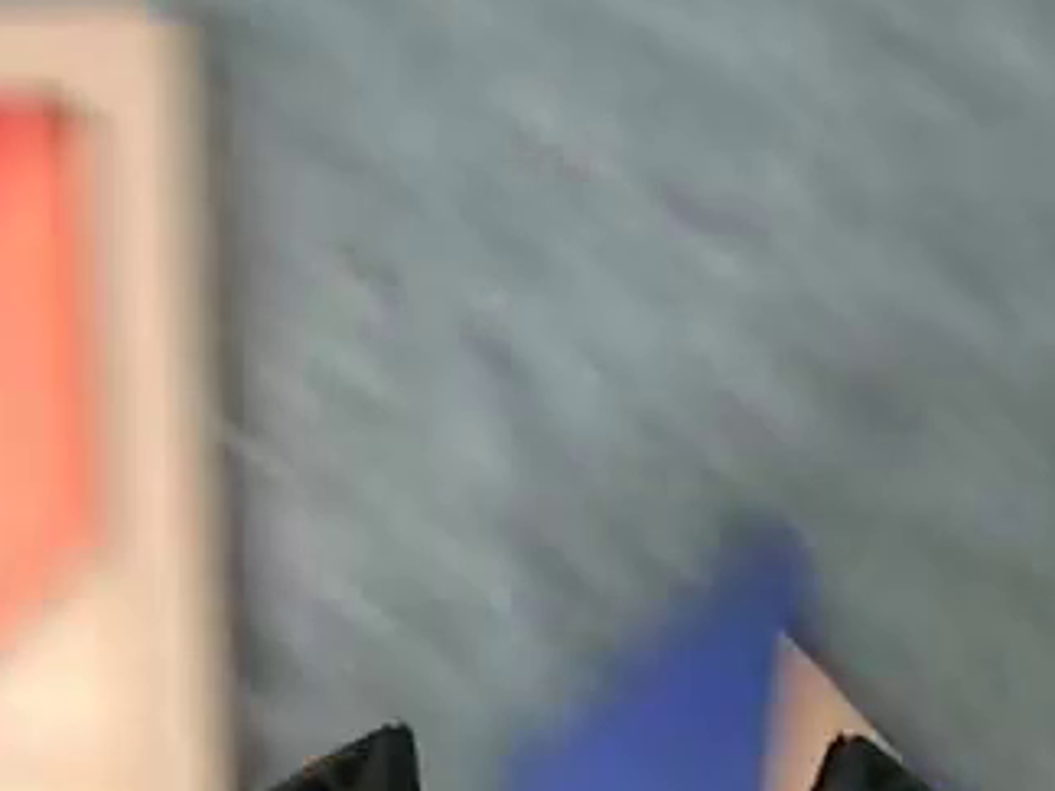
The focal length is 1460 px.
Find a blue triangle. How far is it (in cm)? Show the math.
Position in the image: (646, 789)
Endpoints: (528, 751), (761, 779)
Size in the image = sqrt((761 - 528)^2 + (779 - 751)^2) = 235 px
Real size ≈ 2.9 cm
Distance from the camera = focal length * real size / size in the image = 1460 * 2.9 / 235 = 18.0 cm
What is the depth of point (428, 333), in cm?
17.9
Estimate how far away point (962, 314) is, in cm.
18.4
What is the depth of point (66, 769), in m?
0.179
